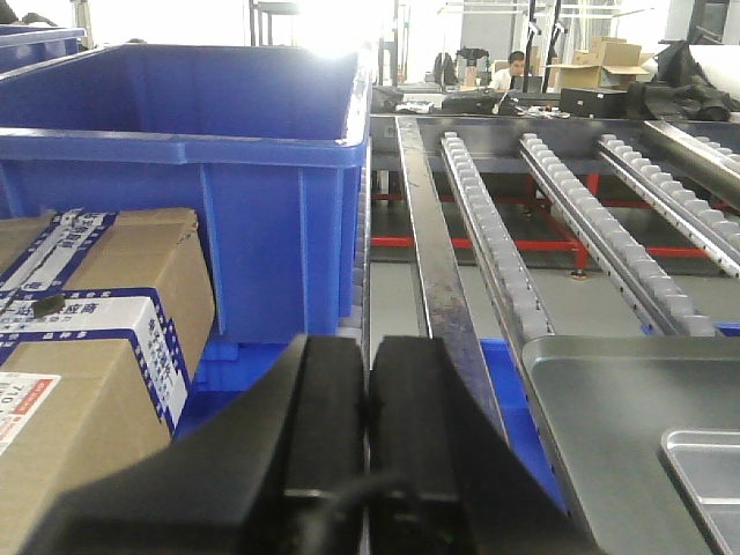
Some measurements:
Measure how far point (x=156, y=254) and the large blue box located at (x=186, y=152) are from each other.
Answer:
Taking depth into account, point (x=156, y=254) and the large blue box located at (x=186, y=152) are 2.6 in apart.
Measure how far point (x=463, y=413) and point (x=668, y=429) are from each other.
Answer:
Taking depth into account, point (x=463, y=413) and point (x=668, y=429) are 14.4 in apart.
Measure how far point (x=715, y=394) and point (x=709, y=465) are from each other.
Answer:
Taking depth into account, point (x=715, y=394) and point (x=709, y=465) are 2.9 in apart.
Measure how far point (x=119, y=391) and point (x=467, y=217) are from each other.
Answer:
Taking depth into account, point (x=119, y=391) and point (x=467, y=217) are 23.2 in apart.
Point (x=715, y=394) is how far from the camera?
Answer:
The camera depth at point (x=715, y=394) is 16.4 in.
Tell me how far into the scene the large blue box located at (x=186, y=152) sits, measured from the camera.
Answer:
The large blue box located at (x=186, y=152) appears at a camera distance of 13.9 in.
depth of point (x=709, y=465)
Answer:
From the viewpoint of this photo, point (x=709, y=465) is 14.2 in away.
